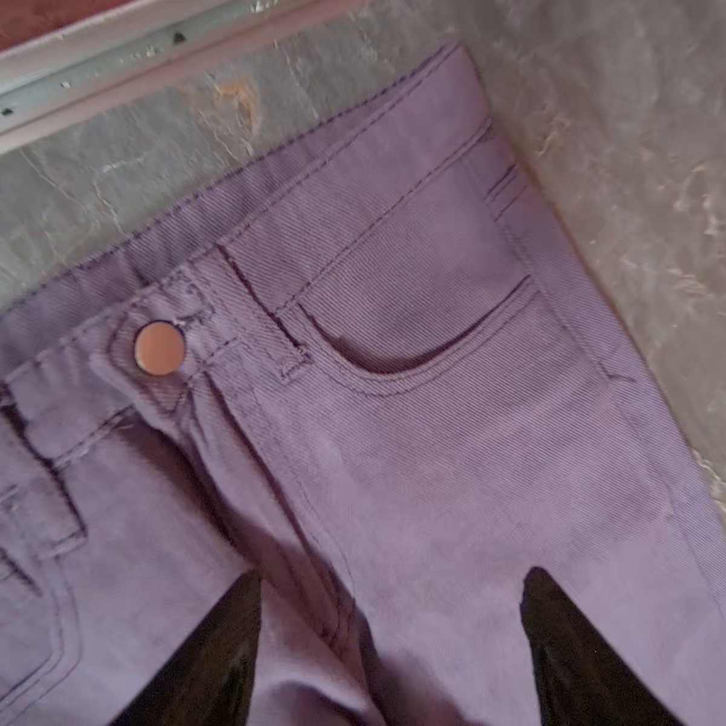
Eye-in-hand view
Looking at the image, how far left or right of the fingertips is the muted purple soft cloth trousers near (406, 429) (cm)? Tell me briefly.
Around 0.6 cm right.
Which way and how far, on each of its three axes, should the hand travel to reach the waistband (cm)? Reply in plain English.
4.1 cm left, 6.5 cm up and 10.0 cm forward in the hand's frame.
What's the along-axis gap between the gripper tips and the muted purple soft cloth trousers (cm)? Tell me briefly.
8.9 cm forward.
